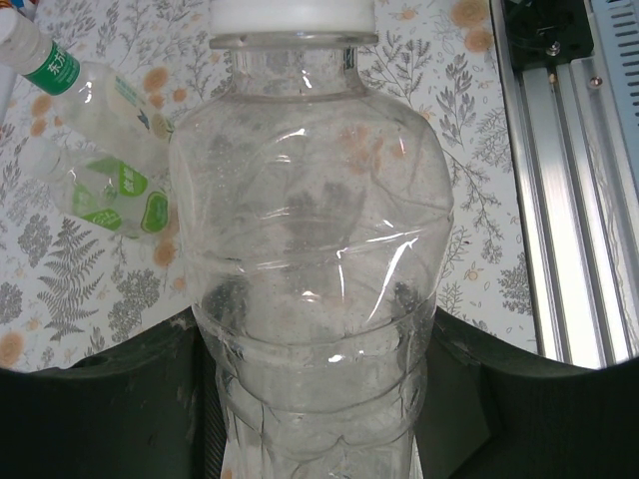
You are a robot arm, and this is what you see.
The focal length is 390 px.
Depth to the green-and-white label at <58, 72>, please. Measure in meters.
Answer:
0.332m
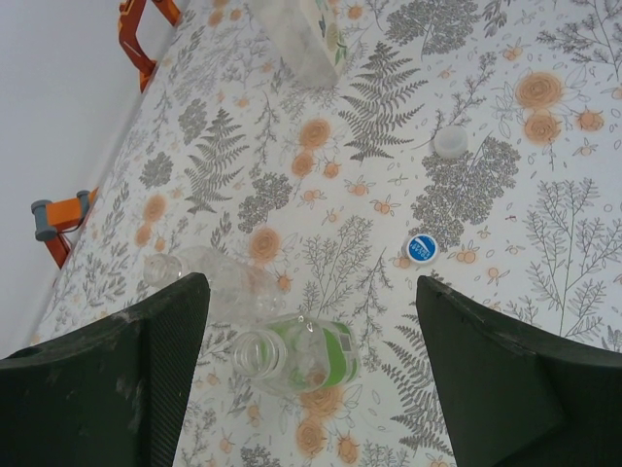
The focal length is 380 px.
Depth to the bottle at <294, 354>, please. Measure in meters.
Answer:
0.261m
